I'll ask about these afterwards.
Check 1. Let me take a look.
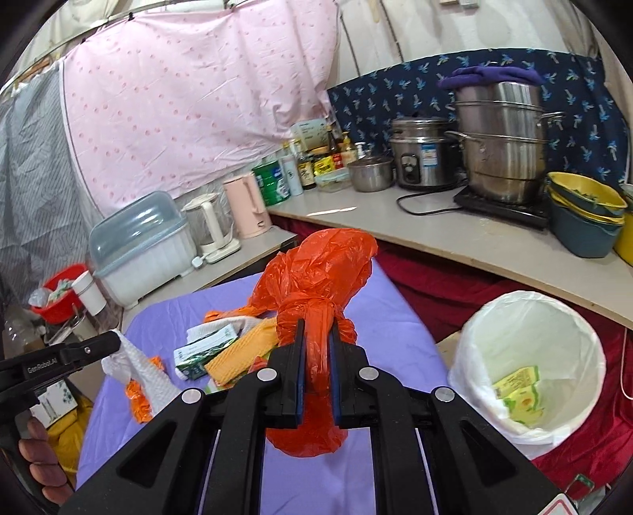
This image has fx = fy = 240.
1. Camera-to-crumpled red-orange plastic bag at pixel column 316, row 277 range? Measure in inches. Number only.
5.2
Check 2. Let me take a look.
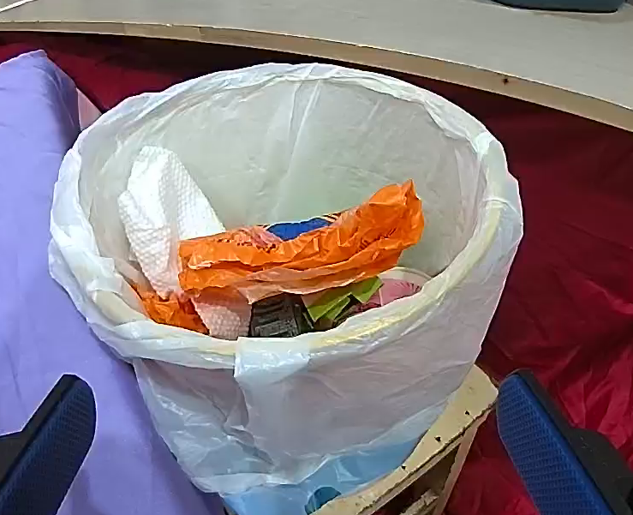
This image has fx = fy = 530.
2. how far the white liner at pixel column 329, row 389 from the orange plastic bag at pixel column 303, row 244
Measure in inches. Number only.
3.7
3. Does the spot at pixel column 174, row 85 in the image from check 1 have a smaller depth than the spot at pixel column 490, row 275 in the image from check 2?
No.
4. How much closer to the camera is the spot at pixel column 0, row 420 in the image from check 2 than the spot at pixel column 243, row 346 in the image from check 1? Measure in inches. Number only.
5.0
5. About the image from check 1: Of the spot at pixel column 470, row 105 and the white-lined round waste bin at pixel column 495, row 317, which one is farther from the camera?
spot at pixel column 470, row 105
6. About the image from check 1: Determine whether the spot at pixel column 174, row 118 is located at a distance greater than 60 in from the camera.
No.
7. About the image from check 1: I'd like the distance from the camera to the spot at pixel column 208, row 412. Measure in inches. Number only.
2.4
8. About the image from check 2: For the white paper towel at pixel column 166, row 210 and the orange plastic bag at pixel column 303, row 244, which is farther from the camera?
white paper towel
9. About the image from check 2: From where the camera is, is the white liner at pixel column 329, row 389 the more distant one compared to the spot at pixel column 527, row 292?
No.
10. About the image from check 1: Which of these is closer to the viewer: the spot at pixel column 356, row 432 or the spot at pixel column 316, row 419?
spot at pixel column 316, row 419
